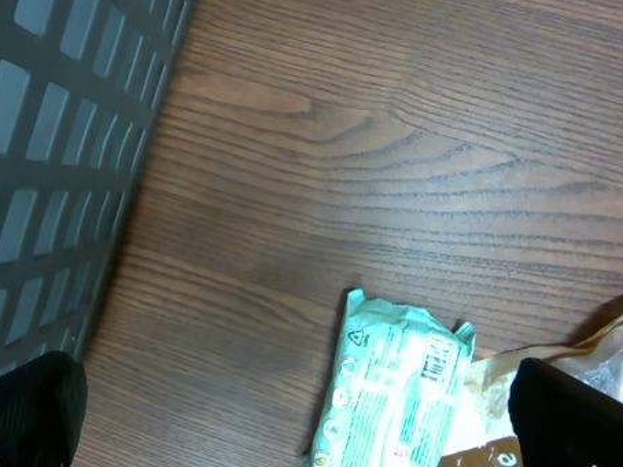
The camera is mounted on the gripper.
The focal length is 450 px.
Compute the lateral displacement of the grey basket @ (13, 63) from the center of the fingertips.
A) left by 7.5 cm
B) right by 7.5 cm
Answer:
A
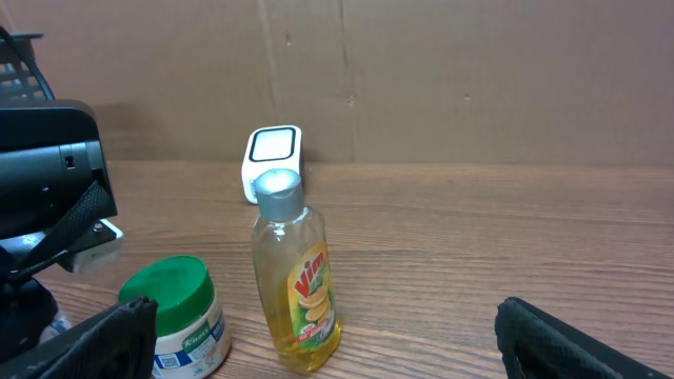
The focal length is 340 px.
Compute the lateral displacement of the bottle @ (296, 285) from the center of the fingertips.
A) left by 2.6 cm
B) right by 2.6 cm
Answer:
A
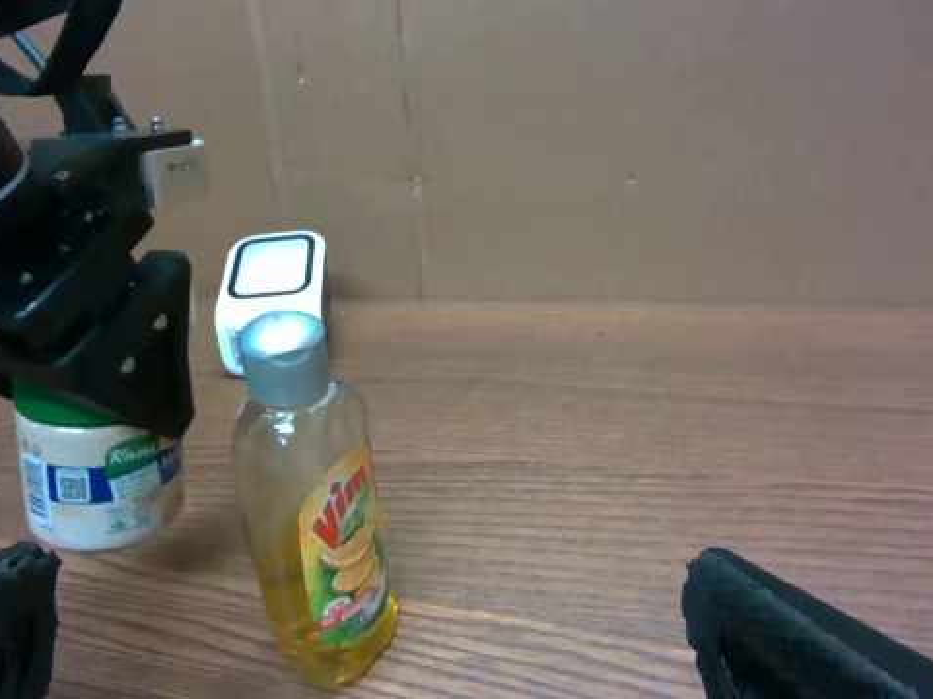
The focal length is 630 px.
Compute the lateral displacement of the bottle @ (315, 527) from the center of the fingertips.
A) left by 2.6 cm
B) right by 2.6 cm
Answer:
A
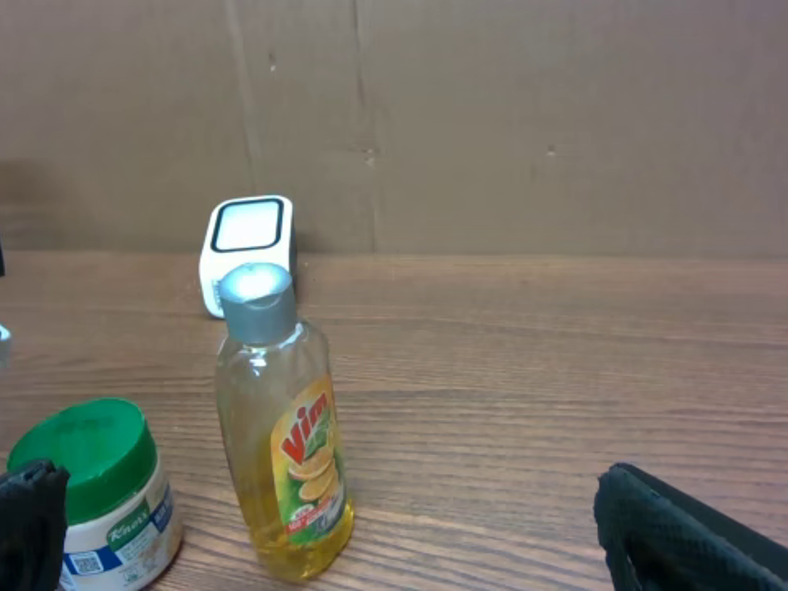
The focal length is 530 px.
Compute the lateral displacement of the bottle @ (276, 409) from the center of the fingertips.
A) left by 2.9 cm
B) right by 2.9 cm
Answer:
A
